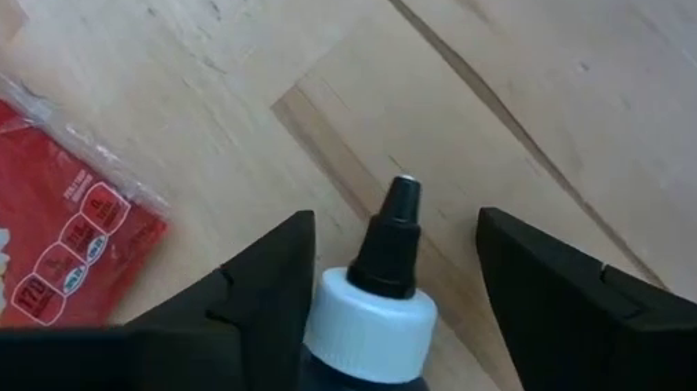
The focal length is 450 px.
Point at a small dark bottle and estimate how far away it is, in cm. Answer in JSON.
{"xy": [373, 313], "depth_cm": 8.8}
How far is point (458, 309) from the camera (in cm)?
11.1
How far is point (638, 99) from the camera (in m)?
0.104
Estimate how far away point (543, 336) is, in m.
0.077
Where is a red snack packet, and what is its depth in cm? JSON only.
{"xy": [40, 241], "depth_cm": 12.3}
